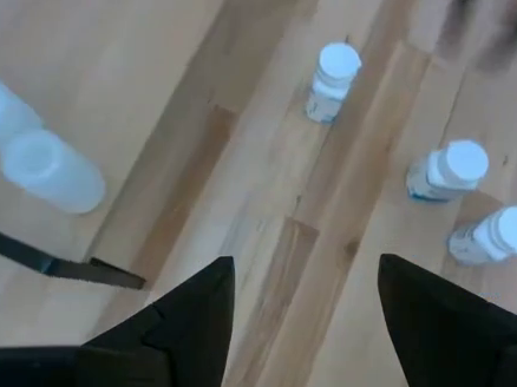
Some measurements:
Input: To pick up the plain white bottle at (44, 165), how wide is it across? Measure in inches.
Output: 1.2
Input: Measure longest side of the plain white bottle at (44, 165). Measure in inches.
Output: 2.3
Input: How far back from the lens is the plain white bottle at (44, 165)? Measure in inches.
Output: 7.7
